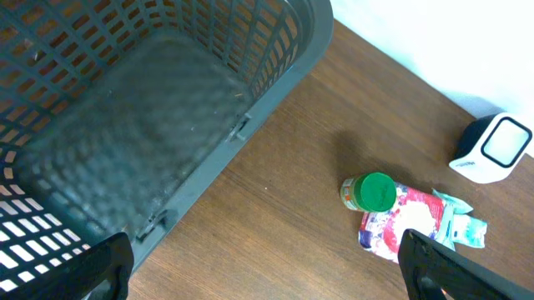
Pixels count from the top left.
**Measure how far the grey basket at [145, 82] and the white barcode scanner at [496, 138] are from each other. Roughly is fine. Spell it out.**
six hundred sixty millimetres

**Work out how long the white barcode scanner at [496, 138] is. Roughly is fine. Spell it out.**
one hundred forty-seven millimetres

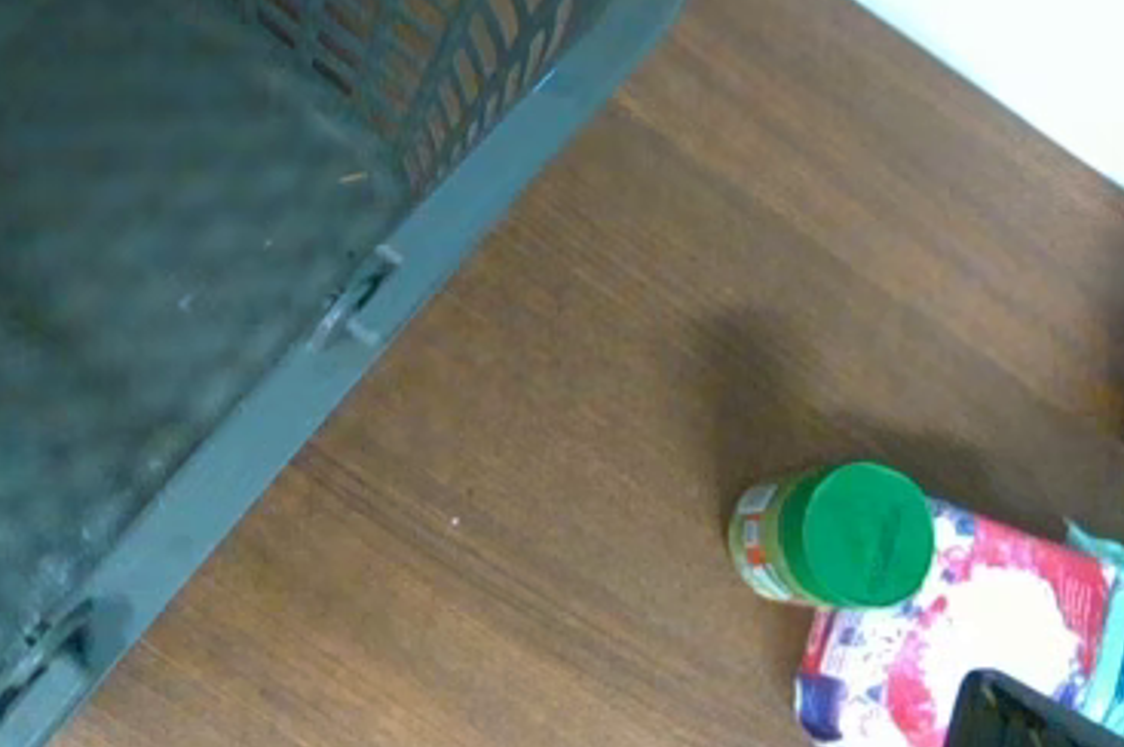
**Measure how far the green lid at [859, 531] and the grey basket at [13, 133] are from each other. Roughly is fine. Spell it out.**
four hundred thirty-four millimetres

